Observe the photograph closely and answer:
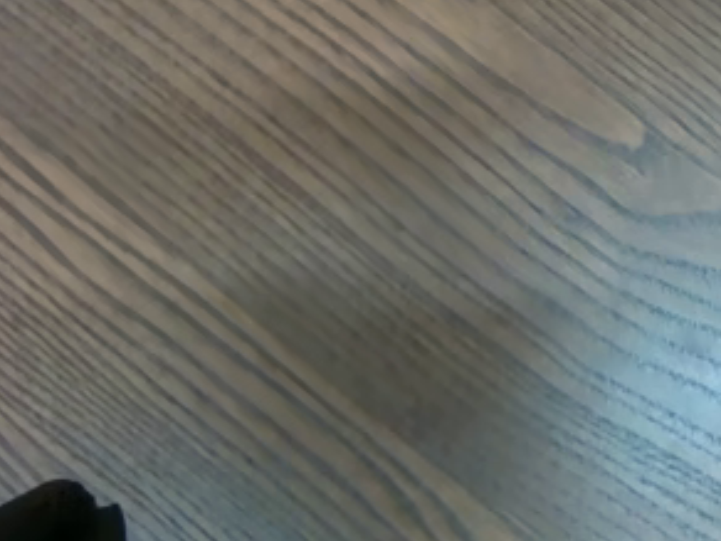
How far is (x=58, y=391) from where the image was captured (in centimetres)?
25.9

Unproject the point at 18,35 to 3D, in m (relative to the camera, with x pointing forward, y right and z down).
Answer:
(0.268, -0.105, -0.074)

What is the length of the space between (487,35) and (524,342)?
0.097 metres

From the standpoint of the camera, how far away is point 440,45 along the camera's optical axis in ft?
0.823

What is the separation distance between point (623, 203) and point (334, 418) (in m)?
0.110

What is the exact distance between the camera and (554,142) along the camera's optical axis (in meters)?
0.244

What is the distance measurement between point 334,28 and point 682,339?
0.479 feet

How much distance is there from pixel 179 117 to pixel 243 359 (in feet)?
0.255

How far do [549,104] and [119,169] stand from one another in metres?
0.135

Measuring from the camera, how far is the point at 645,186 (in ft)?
0.786

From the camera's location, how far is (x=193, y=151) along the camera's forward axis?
0.849 feet

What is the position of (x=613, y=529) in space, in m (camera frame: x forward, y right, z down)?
(0.235, 0.076, 0.079)

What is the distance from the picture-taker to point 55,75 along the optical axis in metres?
0.266

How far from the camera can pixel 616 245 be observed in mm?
240

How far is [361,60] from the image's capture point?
25.4 centimetres

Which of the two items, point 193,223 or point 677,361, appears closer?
point 677,361

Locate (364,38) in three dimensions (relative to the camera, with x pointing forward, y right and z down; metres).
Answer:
(0.254, 0.002, -0.073)

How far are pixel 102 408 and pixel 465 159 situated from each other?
133 mm

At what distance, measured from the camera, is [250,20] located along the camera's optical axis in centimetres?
25.9
